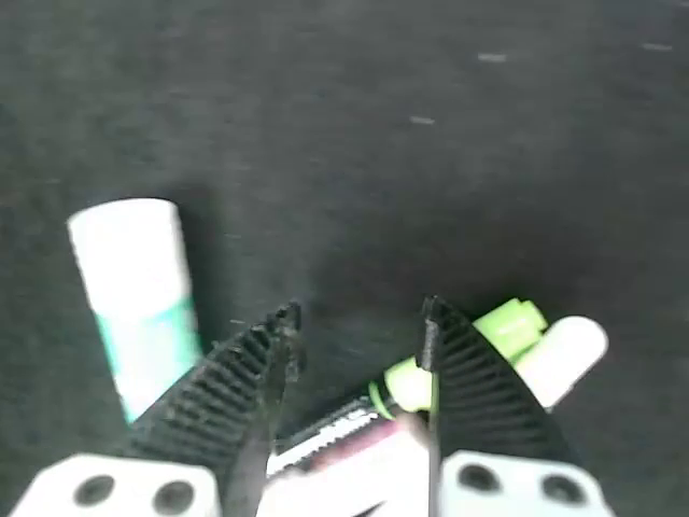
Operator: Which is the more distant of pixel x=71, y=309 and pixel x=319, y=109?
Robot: My answer is pixel x=71, y=309.
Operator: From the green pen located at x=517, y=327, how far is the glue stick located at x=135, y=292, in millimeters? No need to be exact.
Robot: Just about 90 millimeters.
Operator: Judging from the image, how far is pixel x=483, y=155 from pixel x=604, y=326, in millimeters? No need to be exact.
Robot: ~58 millimeters
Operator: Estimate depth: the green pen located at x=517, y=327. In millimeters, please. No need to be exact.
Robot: 120 millimeters from the camera.
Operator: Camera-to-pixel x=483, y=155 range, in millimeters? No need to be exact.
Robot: 110 millimeters from the camera.
